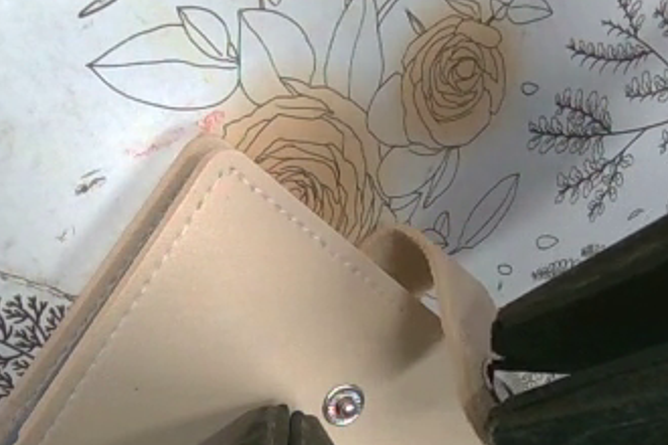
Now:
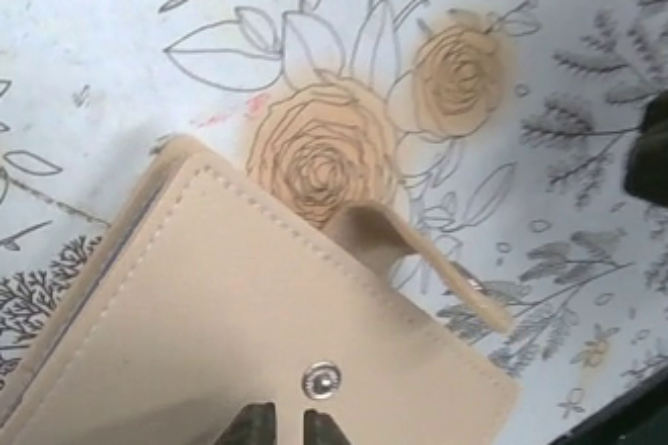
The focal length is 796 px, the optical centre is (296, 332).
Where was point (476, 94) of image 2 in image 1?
[475, 95]
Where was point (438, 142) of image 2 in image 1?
[430, 155]
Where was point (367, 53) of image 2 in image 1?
[344, 55]
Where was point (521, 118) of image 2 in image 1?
[528, 121]
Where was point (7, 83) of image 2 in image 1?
out of view
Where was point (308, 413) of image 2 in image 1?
moved
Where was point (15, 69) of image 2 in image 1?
out of view
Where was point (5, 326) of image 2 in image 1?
out of view
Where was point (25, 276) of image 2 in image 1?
out of view
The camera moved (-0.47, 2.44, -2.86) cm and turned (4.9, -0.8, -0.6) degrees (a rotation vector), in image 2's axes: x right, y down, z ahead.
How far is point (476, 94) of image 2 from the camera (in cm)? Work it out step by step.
Match in image 1: (475, 95)
Lens distortion: small
Without the rotation = (475, 95) rotated by (-4.9, 0.8, 0.6) degrees = (485, 169)
Disparity in y = 169 - 94 = 75 px
Pixels from centre = 169 - 332 = -163 px
Depth = (focal length * move down - pixels from centre * move ahead) / disparity = (796 * 2.44 - (-163) * (-2.86)) / 75 = (1942.24 - 466.18) / 75 = 1476.06 / 75 = 19.7 cm
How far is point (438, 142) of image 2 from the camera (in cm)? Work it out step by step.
Match in image 1: (430, 155)
Lens distortion: small
Without the rotation = (430, 155) rotated by (-4.9, 0.8, 0.6) degrees = (441, 226)
Disparity in y = 226 - 142 = 84 px
Pixels from centre = 226 - 332 = -106 px
Depth = (focal length * move down - pixels from centre * move ahead) / disparity = (796 * 2.44 - (-106) * (-2.86)) / 84 = (1942.24 - 303.16) / 84 = 1639.08 / 84 = 19.5 cm
